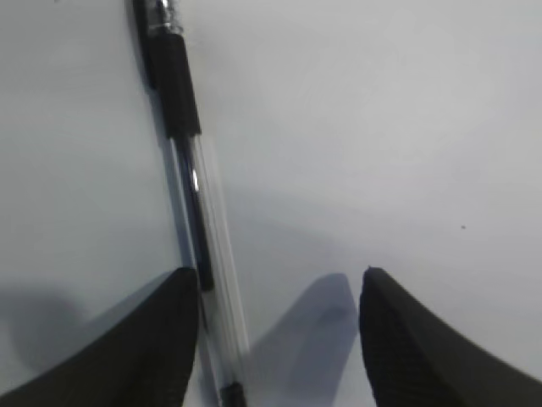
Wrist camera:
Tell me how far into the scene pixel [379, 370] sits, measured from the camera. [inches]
I'd estimate 4.0 in.

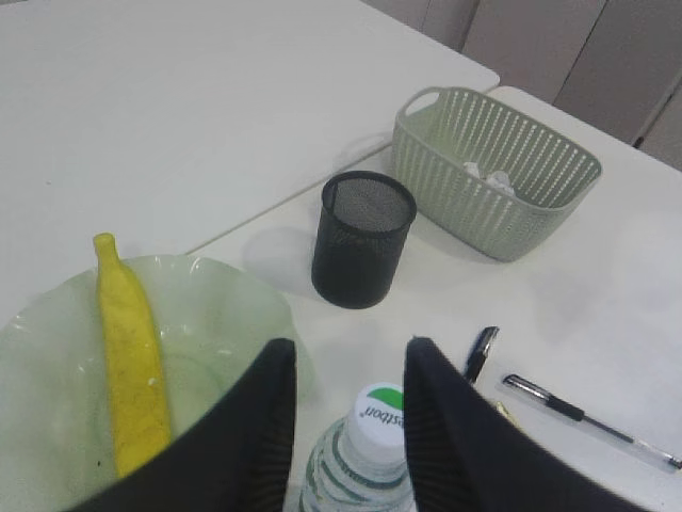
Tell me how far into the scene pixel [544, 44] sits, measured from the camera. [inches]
I'd estimate 72.1 in.

